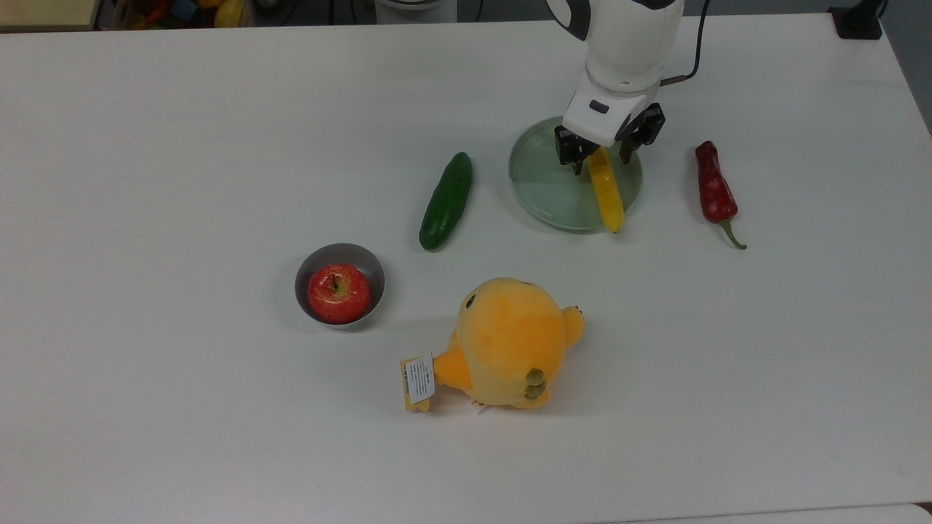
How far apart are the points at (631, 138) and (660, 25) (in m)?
0.244
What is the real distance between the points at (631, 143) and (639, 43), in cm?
24.0
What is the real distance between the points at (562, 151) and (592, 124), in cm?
13.6
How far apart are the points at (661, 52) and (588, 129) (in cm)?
11.1
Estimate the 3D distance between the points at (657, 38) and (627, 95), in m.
0.087
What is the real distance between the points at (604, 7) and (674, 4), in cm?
6.5
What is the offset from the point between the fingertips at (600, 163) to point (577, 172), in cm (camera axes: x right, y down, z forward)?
-3.6, 1.5, -1.1
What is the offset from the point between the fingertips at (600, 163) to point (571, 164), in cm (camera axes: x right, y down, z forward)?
-4.6, 0.4, -2.2
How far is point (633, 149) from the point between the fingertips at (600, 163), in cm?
5.5
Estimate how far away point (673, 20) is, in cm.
63.3
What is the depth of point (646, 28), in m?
0.625
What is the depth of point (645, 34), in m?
0.632
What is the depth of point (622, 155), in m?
0.929
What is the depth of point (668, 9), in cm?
61.4
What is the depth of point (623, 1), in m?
0.611
